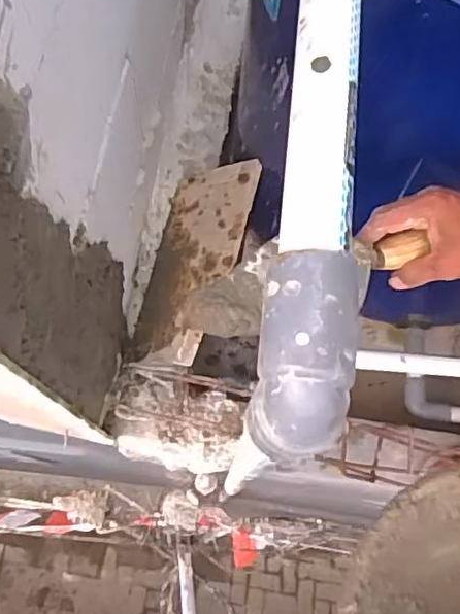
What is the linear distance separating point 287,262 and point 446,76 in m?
0.540

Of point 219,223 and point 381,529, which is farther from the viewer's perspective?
point 219,223

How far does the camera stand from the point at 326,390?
20.2 cm

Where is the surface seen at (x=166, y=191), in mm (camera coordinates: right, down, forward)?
(-106, -193, 996)

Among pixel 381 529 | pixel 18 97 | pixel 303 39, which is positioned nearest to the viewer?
pixel 303 39

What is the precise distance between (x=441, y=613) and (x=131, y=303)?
57.6 centimetres

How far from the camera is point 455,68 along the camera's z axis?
0.644 m

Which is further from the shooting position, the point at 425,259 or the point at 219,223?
the point at 219,223

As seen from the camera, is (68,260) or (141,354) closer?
(68,260)

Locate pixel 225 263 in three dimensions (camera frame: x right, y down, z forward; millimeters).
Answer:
(-8, -63, 864)

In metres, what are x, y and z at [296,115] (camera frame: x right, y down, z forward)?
(0.026, -0.076, 0.240)

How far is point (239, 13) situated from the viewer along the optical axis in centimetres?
116.6

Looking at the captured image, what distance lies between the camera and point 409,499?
0.472m

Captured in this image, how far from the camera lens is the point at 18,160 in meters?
0.398

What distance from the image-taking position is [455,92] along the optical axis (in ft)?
2.177

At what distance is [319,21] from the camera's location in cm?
24.8

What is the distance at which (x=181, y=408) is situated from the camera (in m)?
0.932

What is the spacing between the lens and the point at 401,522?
0.467 m

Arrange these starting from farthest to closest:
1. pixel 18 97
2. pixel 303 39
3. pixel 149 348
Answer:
1. pixel 149 348
2. pixel 18 97
3. pixel 303 39

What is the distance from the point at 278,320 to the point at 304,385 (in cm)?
2.3

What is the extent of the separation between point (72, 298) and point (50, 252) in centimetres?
11.0

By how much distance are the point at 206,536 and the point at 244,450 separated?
17.8 centimetres

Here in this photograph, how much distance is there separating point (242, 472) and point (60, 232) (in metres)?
0.567
